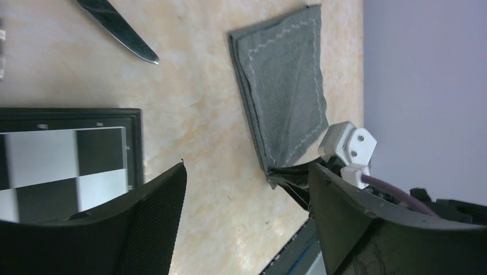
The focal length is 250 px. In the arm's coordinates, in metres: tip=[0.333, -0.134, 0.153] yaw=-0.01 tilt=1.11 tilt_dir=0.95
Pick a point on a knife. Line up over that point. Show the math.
Knife: pixel (134, 43)
Spot straight below the gripper: (139, 152)
Gap right in the picture: about -0.010 m
Gap up in the picture: about 0.099 m
Picture right, in the arm's axes = (cos(yaw), sin(yaw)) = (cos(-0.01), sin(-0.01)) = (1.000, -0.010)
Picture up, in the arm's axes = (-sin(yaw), cos(yaw)) = (0.010, 1.000)
Move = gap right * picture right + gap up * picture up = -0.010 * (1.000, -0.010) + 0.099 * (0.010, 1.000) = (-0.009, 0.099) m
Target = tip + move = (0.333, -0.134) + (-0.009, 0.099) = (0.324, -0.035) m
Length of the move = sqrt((-0.009)^2 + 0.099^2) = 0.099 m
Already lined up (within 0.02 m)? 0.099 >= 0.02, so no
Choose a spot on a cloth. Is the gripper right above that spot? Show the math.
Cloth: pixel (274, 47)
Spot straight below the gripper: (139, 152)
Gap right in the picture: about 0.206 m
Gap up in the picture: about 0.147 m
Picture right, in the arm's axes = (cos(yaw), sin(yaw)) = (cos(-0.01), sin(-0.01)) = (1.000, -0.010)
Picture up, in the arm's axes = (-sin(yaw), cos(yaw)) = (0.010, 1.000)
Move = gap right * picture right + gap up * picture up = 0.206 * (1.000, -0.010) + 0.147 * (0.010, 1.000) = (0.207, 0.145) m
Target = tip + move = (0.333, -0.134) + (0.207, 0.145) = (0.540, 0.011) m
Length of the move = sqrt(0.207^2 + 0.145^2) = 0.253 m
Lined up (within 0.02 m)? 0.253 >= 0.02, so no
